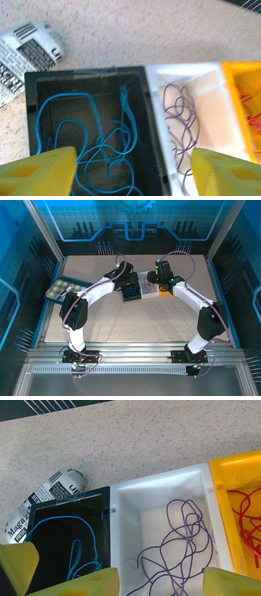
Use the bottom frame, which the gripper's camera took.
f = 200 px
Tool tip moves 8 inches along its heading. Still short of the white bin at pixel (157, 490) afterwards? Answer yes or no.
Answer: no
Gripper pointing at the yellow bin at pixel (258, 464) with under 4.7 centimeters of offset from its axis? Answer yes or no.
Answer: no
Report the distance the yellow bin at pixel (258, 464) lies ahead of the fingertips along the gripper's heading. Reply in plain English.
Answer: Along where the gripper points, the separation between its tips and the yellow bin at pixel (258, 464) is 14 centimeters.
